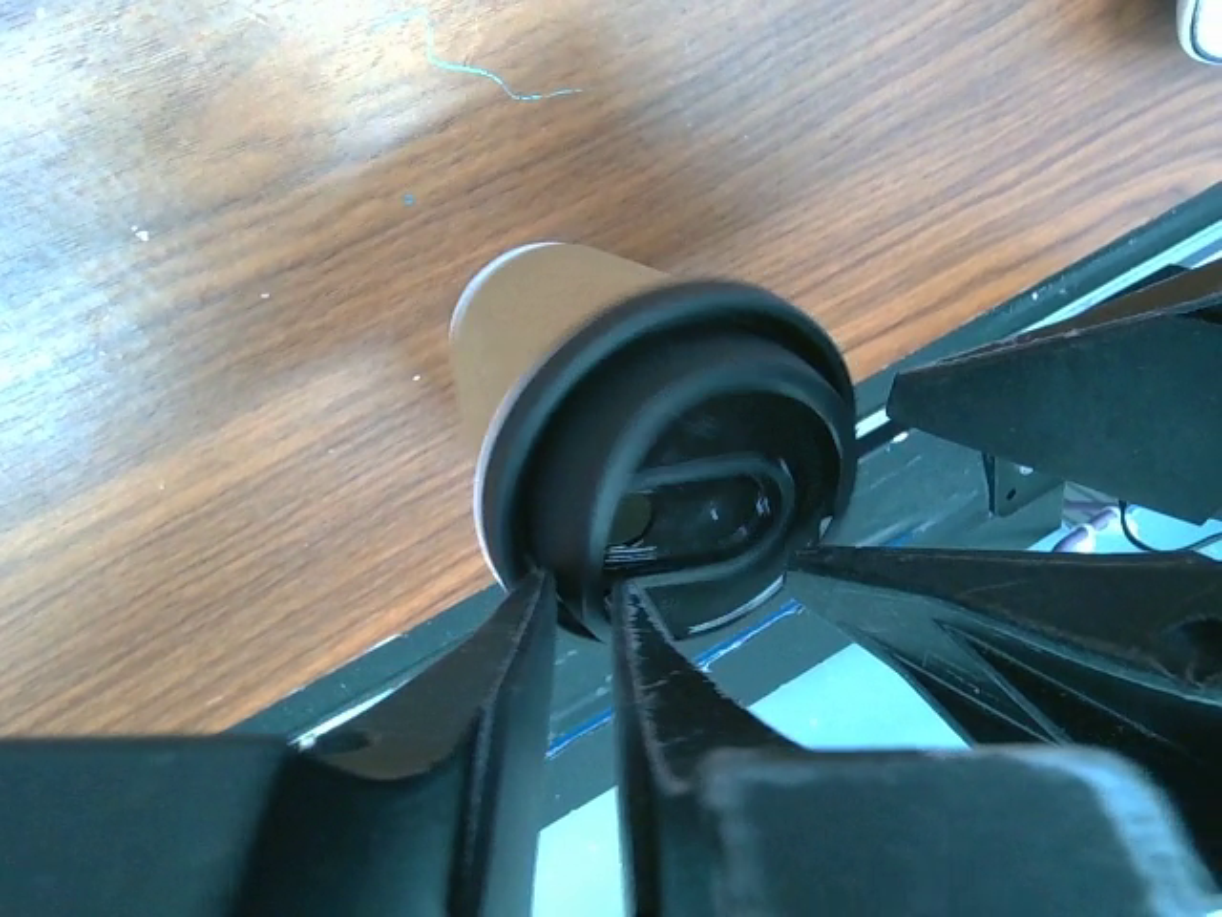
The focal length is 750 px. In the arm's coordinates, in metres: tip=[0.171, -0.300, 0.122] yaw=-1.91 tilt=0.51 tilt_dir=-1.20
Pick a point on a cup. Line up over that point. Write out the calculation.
Cup: at (518, 323)
Spot straight below the gripper: (582, 587)
Error right in the image: about 0.005 m (as if seen from straight overhead; perspective puts the point's pixel left of the landing spot)
Error up in the image: about 0.038 m
Image right, in the arm's axes = (cos(yaw), sin(yaw)) = (cos(-1.91), sin(-1.91)) = (-0.333, -0.943)
Image up, in the arm's axes = (-sin(yaw), cos(yaw)) = (0.943, -0.333)
Move = error right * image right + error up * image up = 0.005 * (-0.333, -0.943) + 0.038 * (0.943, -0.333) = (0.034, -0.017) m
New position = tip + move = (0.171, -0.300) + (0.034, -0.017) = (0.205, -0.317) m
Distance to move = sqrt(0.034^2 + (-0.017)^2) = 0.038 m
Already lined up (within 0.02 m)? 0.038 >= 0.02, so no
